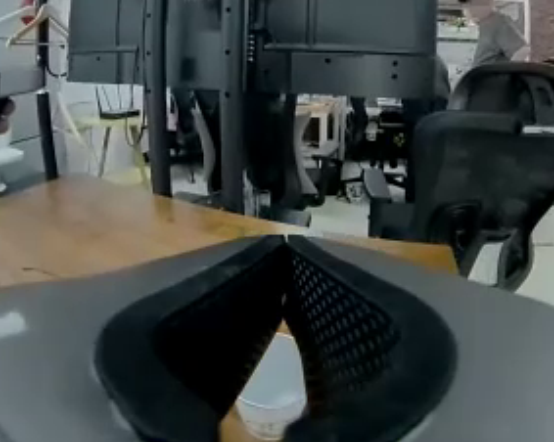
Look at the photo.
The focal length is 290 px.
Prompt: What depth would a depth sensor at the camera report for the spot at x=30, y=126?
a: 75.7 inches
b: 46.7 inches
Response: b

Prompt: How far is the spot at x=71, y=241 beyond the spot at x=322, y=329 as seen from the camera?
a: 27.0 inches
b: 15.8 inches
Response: b

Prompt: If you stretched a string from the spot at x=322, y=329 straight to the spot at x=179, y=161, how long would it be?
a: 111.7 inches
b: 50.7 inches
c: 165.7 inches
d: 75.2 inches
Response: a

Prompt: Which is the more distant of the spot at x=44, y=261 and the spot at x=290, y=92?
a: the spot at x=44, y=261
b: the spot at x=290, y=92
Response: b

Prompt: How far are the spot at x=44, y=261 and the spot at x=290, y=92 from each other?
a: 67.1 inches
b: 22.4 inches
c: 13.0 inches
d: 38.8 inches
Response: b

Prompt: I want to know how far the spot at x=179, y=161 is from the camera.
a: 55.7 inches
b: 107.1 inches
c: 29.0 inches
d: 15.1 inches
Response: b

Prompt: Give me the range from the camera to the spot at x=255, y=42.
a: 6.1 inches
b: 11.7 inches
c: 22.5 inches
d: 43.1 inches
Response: c

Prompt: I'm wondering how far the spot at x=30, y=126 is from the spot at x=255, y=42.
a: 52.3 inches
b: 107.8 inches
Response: a

